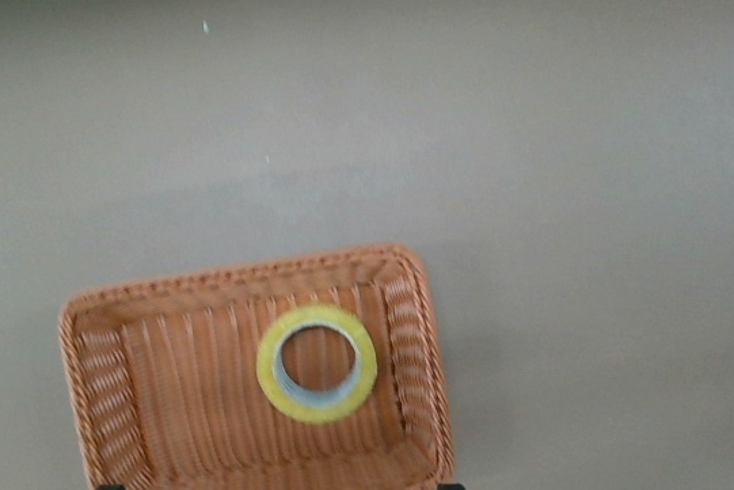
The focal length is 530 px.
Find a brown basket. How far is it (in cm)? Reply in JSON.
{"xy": [178, 424], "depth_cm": 53.5}
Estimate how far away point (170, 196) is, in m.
0.522
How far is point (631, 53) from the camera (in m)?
0.513
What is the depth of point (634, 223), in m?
0.527
